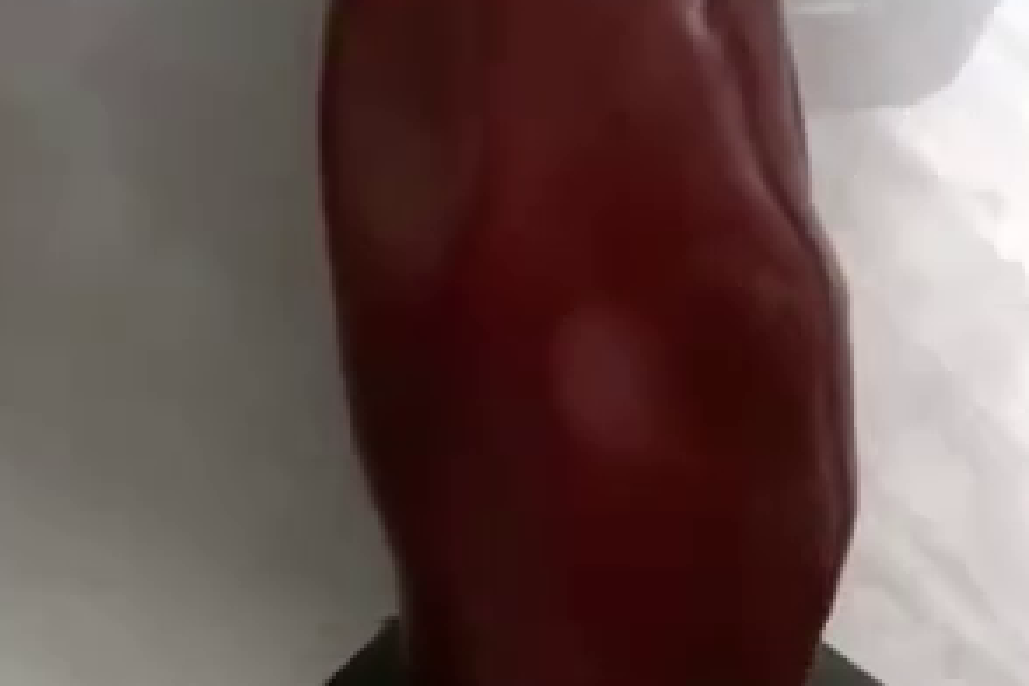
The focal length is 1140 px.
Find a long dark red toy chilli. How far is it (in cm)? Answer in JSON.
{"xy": [589, 299], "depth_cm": 7.3}
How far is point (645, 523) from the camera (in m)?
0.077
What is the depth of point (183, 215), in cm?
10.5
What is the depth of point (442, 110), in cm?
7.1
